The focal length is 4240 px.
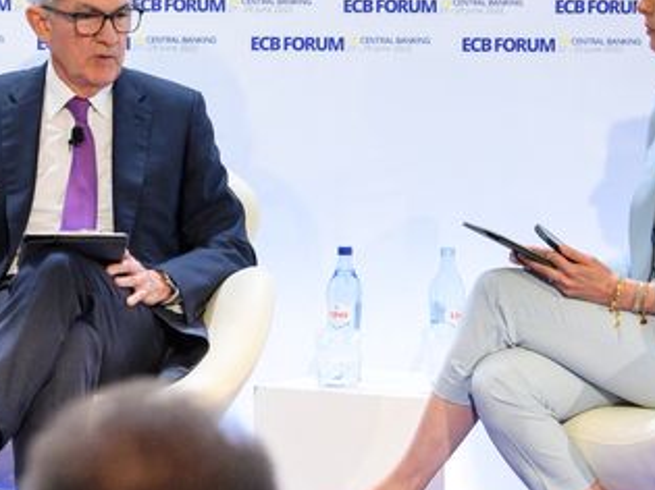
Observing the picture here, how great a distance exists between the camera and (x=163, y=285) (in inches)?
343

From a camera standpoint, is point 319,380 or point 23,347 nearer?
point 23,347

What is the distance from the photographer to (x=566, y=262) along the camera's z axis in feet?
27.7

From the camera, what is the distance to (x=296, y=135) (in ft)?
35.8

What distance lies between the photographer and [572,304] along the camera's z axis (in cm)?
847

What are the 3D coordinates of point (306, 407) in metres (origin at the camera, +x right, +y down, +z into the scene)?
(-0.05, 0.36, 9.46)

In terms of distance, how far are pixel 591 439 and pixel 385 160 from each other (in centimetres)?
280

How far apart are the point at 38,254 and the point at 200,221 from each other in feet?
2.45

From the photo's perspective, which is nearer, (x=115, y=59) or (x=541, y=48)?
(x=115, y=59)

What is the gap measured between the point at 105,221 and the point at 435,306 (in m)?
1.97

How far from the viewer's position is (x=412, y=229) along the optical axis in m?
11.0

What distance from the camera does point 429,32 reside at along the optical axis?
10.9 m

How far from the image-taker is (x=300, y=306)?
11.0 meters

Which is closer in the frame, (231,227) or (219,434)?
(219,434)

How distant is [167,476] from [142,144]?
20.6 ft

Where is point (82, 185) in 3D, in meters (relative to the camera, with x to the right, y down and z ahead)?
(-0.53, -0.13, 9.14)

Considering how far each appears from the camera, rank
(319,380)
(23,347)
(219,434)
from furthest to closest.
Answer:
(319,380)
(23,347)
(219,434)

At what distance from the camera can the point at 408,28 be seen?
10.9m

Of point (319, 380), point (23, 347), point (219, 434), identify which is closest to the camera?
point (219, 434)

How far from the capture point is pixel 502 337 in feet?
27.9

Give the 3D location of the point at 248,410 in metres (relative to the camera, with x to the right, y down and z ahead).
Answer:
(-0.21, 0.43, 11.13)

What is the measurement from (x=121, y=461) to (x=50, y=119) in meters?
6.36

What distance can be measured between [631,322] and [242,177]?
8.67ft
